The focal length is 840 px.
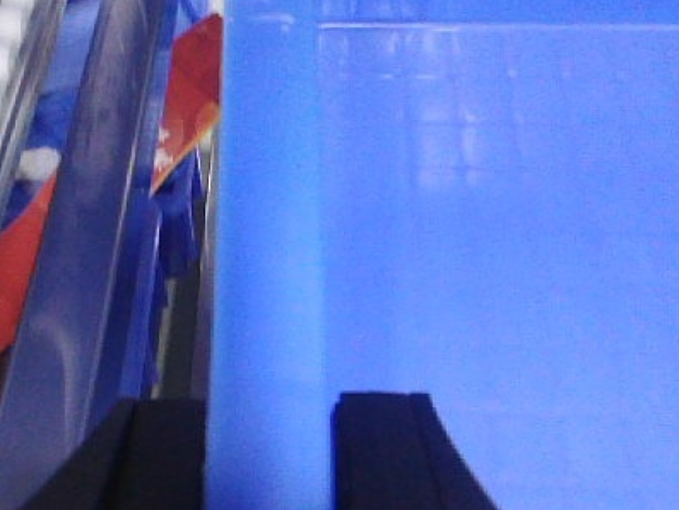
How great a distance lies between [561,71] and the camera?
1.090ft

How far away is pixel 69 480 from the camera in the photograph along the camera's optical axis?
9.0 cm

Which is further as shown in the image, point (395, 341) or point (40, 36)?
point (40, 36)

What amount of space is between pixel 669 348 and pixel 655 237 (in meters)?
0.041

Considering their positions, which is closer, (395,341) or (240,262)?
(240,262)

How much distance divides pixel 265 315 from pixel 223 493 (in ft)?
0.090

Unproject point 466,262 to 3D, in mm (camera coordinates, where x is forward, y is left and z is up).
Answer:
(296, -43, -2)

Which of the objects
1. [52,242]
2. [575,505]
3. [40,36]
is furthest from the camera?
[40,36]

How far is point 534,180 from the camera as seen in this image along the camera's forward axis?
0.309m

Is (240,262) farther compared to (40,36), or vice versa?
(40,36)

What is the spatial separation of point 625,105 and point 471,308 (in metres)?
0.105

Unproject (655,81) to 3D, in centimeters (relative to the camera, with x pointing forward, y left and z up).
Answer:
(33.7, -12.0, 6.7)

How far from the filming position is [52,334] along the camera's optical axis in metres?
0.330

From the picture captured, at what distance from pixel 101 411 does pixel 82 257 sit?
0.070 meters

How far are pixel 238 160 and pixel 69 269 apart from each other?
0.246 meters

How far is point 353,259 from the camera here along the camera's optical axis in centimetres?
31.0

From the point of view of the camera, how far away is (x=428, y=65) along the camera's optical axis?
1.085 ft

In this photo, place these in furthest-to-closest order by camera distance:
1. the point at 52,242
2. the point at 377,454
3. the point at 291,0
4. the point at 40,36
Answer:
the point at 40,36
the point at 52,242
the point at 291,0
the point at 377,454

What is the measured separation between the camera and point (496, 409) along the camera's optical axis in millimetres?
281

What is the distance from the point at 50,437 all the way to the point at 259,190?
0.722ft

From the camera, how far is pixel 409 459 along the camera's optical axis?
0.098m

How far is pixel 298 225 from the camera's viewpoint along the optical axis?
0.119m

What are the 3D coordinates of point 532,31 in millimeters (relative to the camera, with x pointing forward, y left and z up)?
(344, -77, 89)
